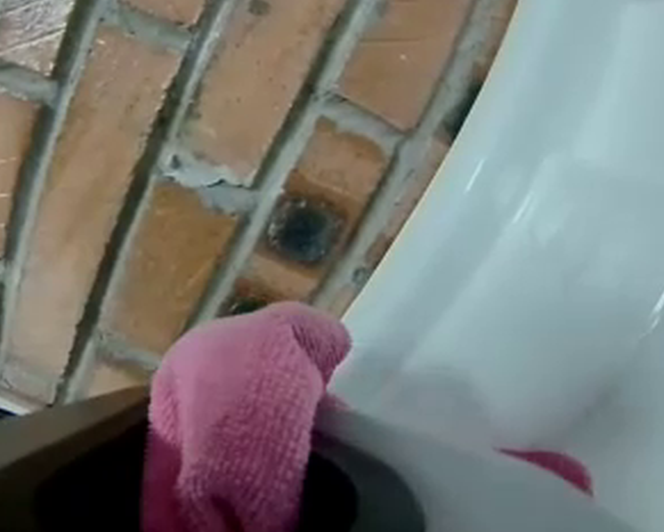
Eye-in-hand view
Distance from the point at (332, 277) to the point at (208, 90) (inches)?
Approximately 4.9 in.
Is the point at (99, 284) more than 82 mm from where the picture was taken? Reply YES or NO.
YES.
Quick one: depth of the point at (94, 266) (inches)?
Approximately 6.6 in.
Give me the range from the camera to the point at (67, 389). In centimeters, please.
Approximately 20.0 cm.
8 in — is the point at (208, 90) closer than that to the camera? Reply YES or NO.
YES.
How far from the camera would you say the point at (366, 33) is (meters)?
Approximately 0.154 m.
